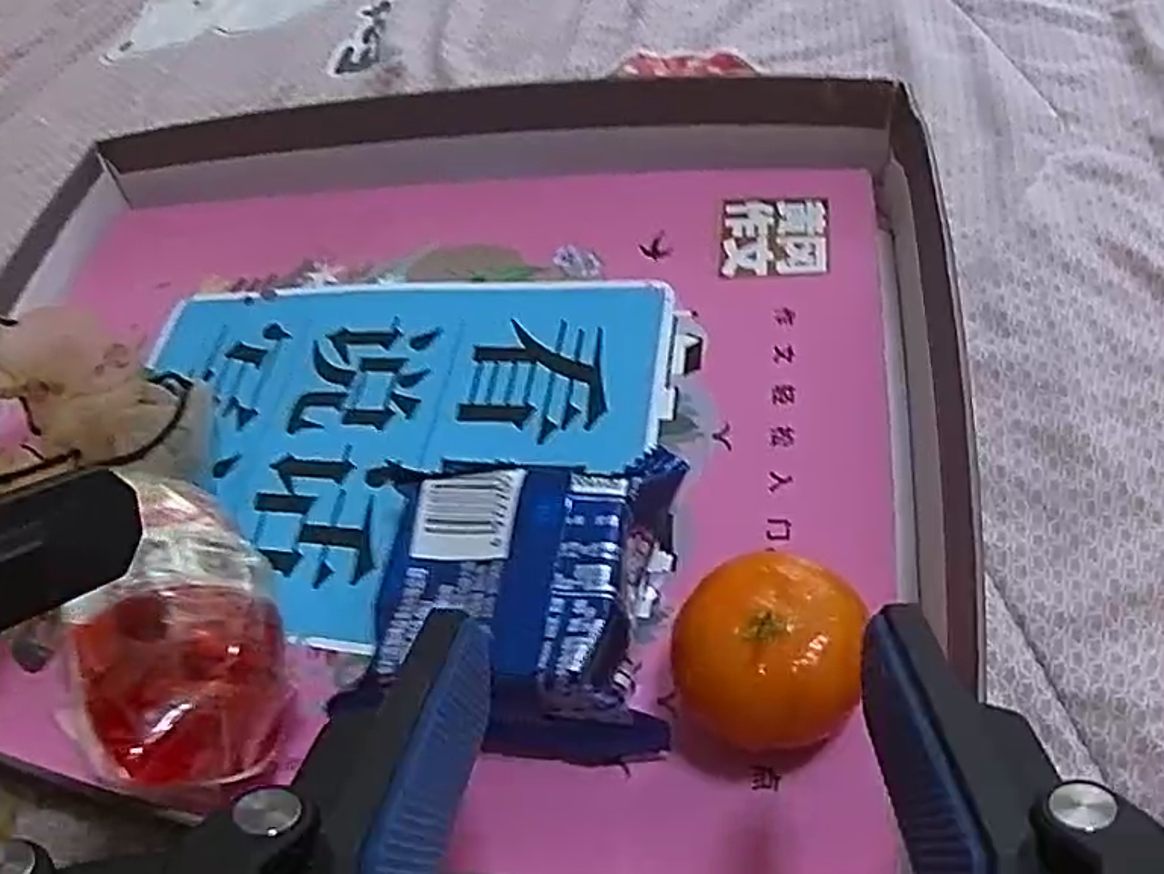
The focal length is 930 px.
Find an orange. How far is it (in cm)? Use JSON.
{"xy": [769, 632], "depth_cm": 16.1}
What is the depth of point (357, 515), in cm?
22.0
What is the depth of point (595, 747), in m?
0.172
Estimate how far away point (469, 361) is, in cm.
24.8
